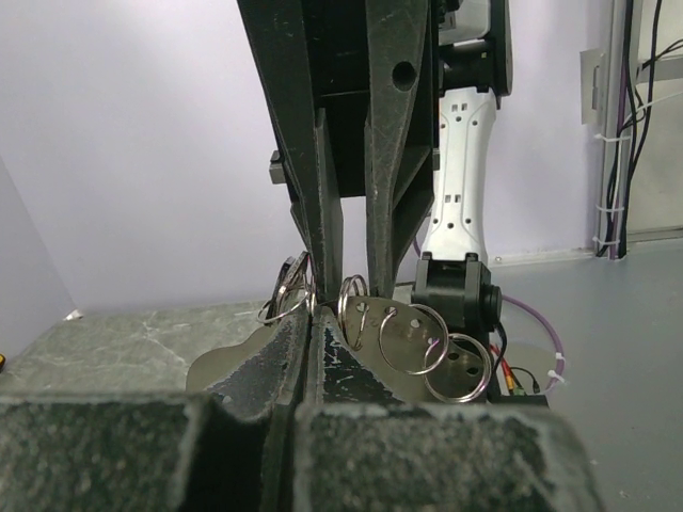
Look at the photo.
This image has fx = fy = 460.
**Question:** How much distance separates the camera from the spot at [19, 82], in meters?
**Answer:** 0.752 m

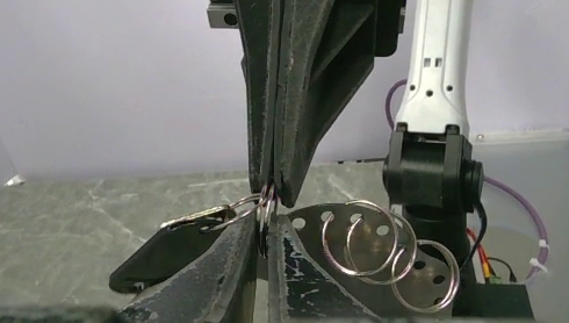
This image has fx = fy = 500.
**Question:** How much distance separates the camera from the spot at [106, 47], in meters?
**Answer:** 0.807 m

